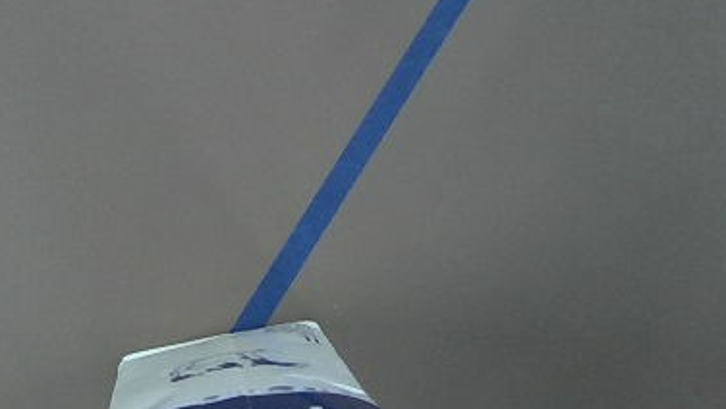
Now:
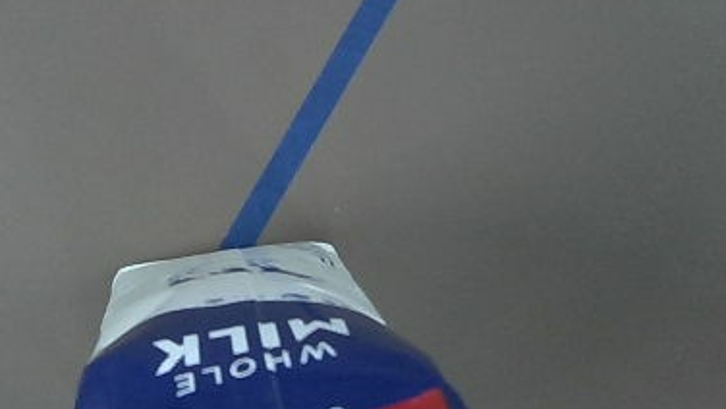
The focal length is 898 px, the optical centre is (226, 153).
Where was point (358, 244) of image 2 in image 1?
[352, 338]
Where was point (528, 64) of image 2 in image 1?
[509, 182]
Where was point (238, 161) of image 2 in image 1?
[246, 258]
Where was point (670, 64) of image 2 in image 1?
[636, 187]
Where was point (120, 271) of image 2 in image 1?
[126, 358]
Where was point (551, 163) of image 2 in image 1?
[528, 271]
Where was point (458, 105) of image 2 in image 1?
[446, 215]
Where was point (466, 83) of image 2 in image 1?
[453, 196]
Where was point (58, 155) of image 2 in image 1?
[83, 246]
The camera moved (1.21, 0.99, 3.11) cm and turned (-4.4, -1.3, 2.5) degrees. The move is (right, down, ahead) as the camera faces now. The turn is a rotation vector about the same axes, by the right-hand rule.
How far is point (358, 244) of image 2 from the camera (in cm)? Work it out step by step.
Match in image 1: (352, 338)
Lens distortion: small
Corrected for the turn = (352, 338) rotated by (4.4, 1.3, -2.5) degrees = (378, 262)
Parallax in x = 378 - 358 = 20 px
Pixels from centre = 378 - 226 = 152 px
Depth = (focal length × move right - pixels from centre × move ahead) / parallax = (898 × 1.21 - 152 × 3.11) / 20 = (1086.58 - 472.72) / 20 = 613.86 / 20 = 30.7 cm
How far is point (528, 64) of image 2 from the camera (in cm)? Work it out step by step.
Match in image 1: (509, 182)
Lens distortion: small
Corrected for the turn = (509, 182) rotated by (4.4, 1.3, -2.5) degrees = (531, 100)
Parallax in y = 100 - 64 = 36 px
Pixels from centre = 100 - 153 = -53 px
Depth = (focal length × move down - pixels from centre × move ahead) / parallax = (898 × 0.99 - (-53) × 3.11) / 36 = (889.02 - (-164.83)) / 36 = 1053.85 / 36 = 29.3 cm
